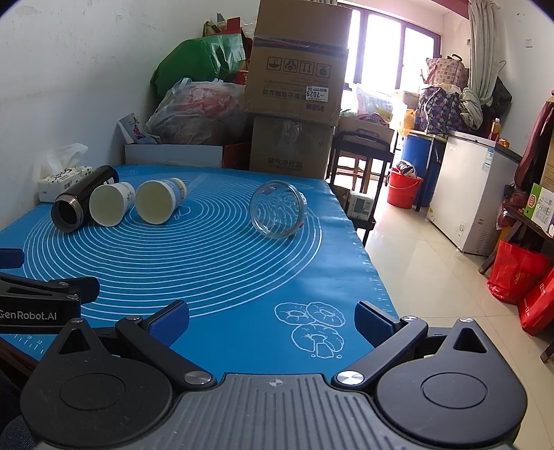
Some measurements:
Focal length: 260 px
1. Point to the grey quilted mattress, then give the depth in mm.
I don't see the grey quilted mattress anywhere in the frame.
2. Checking: how far is the spot at (460, 171) from my camera right now?
Approximately 1611 millimetres
3. Locate the black steel flask and estimate the distance from the camera (mm).
(81, 199), 325 millimetres
4. i need the depth for the white freezer
Approximately 1429 millimetres
5. I want to know how far the spot at (58, 211) is from the camera.
Approximately 311 millimetres
